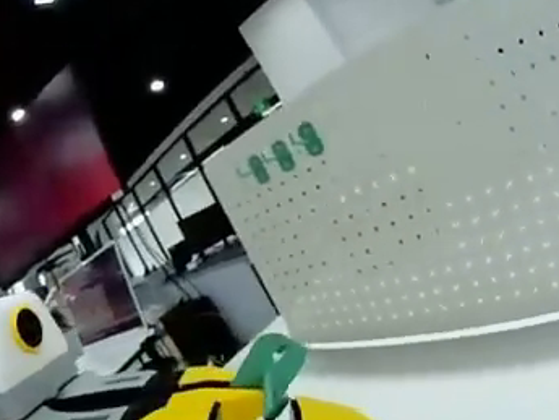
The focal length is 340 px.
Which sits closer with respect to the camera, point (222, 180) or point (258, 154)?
point (258, 154)

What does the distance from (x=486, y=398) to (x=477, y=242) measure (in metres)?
0.173

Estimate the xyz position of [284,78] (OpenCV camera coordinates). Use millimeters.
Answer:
(54, -1144, 2830)

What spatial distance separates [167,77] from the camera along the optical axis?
152.83 inches

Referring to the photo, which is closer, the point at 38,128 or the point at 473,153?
the point at 473,153

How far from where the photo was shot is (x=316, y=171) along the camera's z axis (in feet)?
1.458

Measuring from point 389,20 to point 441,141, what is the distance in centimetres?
262.7

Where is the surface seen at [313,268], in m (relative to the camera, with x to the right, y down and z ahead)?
(0.052, 0.087, 0.508)

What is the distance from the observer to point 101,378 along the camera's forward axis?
0.171 meters

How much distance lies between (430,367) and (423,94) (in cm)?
32.1

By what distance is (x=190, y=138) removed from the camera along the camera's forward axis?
4.801 m

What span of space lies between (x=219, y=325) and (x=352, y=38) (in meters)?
2.628

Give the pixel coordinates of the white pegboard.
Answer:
(491, 197)

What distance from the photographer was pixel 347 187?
0.426m

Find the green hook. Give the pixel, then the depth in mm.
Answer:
(268,367), 140 mm

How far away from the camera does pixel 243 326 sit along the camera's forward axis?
254.2 cm

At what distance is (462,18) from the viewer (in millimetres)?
271

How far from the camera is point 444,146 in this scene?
33.6cm

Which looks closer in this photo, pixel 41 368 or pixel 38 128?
pixel 41 368
